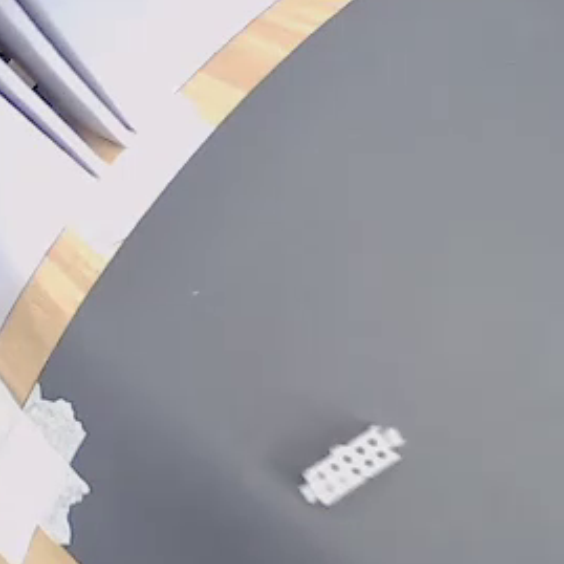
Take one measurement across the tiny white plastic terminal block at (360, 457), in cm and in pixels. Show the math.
True size ≈ 3.1 cm
Edges: (302, 496), (398, 432)
Apparent size = √((398 - 302)² + (496 - 432)²) = 115 px
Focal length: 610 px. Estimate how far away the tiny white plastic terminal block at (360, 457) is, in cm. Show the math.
Distance = focal length · true size / apparent size = 610 · 3.1 / 115 = 16.4 cm
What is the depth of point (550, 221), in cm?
18.4
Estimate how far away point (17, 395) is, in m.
0.19
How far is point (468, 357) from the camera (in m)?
0.18
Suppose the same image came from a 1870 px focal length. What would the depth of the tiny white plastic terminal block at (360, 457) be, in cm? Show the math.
Distance = focal length · true size / apparent size = 1870 · 3.1 / 115 = 50.4 cm
